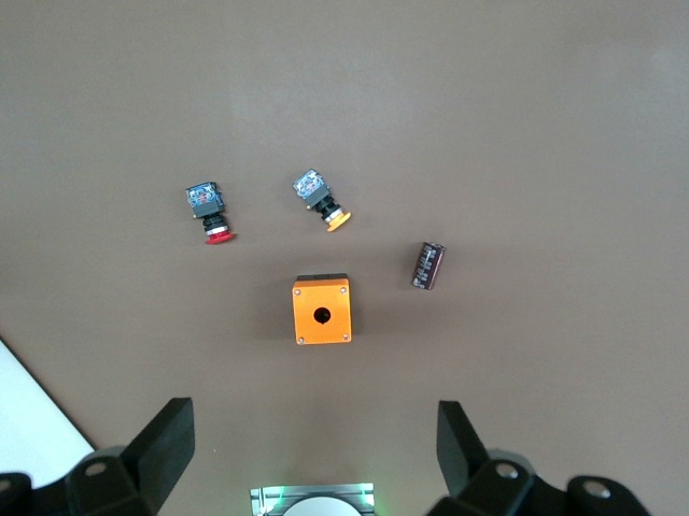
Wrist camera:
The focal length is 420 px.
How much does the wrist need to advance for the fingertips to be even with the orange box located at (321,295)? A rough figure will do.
That'd be 37cm.
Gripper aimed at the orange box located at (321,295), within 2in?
yes
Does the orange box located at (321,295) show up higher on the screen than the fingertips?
Yes.
